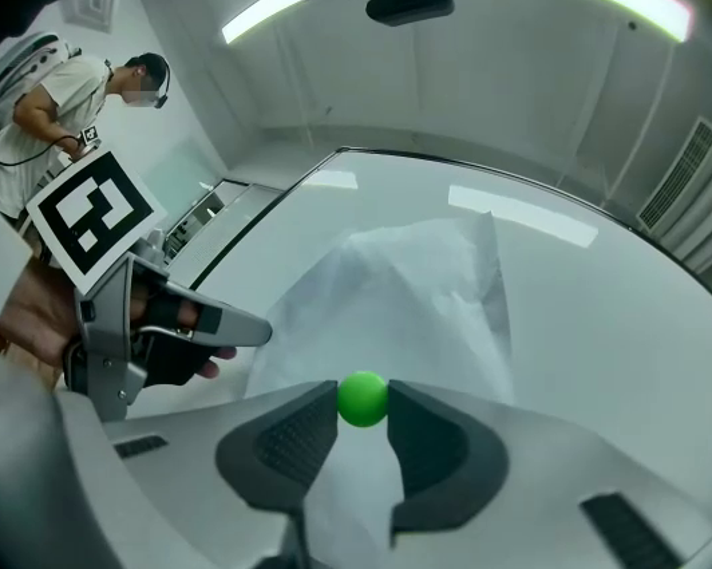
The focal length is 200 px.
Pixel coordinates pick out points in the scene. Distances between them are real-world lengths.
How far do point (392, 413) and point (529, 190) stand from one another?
1.234 feet

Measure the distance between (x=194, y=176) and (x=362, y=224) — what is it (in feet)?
11.498

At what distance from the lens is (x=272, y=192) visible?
2145 mm

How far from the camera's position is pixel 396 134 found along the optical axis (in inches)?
73.11

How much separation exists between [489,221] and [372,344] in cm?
21.0

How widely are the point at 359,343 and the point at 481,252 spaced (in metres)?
0.163

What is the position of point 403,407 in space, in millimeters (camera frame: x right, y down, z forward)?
(23, 61, 90)

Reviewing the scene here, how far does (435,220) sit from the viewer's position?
244 mm

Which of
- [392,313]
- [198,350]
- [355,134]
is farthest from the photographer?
[355,134]

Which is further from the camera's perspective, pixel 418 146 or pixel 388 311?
pixel 418 146

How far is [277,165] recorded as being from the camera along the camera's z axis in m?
2.410

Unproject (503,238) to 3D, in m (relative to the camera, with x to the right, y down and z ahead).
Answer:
(0.183, -0.056, 0.214)

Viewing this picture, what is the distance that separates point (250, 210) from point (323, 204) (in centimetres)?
216.7

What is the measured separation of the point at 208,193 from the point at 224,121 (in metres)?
1.161

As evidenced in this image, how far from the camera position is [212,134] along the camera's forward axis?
88.17 inches

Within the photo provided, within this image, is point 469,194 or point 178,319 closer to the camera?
point 178,319

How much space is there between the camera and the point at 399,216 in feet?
0.878

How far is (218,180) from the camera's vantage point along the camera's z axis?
2.684m

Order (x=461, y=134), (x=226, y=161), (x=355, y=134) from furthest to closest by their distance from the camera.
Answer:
(x=226, y=161), (x=355, y=134), (x=461, y=134)

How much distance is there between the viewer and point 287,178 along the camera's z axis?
7.136ft

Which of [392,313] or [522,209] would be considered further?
[522,209]

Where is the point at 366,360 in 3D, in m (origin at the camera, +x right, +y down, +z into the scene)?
(0.009, 0.069, 0.176)

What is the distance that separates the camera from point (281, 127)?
100.77 inches
